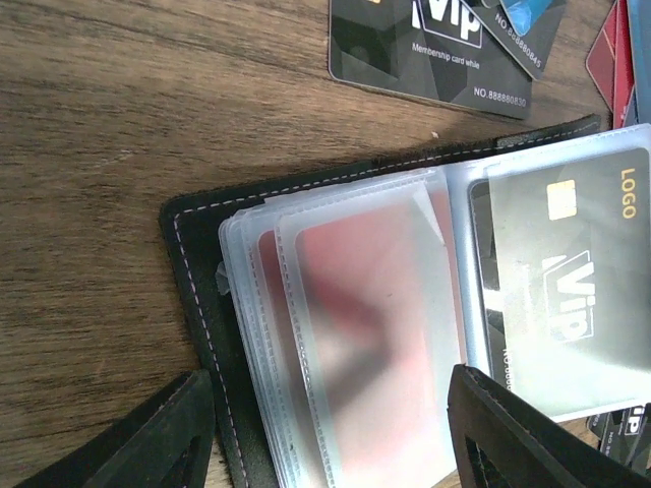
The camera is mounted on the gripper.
Operator: If the camera fired its flash, would the red VIP card at (625, 80) catch less of that light than the black VIP card at (421, 48)?
Robot: yes
Operator: Where would you grab the red VIP card at (625, 80), its left or right side, to pull it in toward the middle of the image?
Robot: left
Operator: If the red VIP card at (625, 80) and the black VIP card at (421, 48) swapped places, which one would move leftward in the picture, the black VIP card at (421, 48) or the red VIP card at (625, 80)?
Robot: the red VIP card
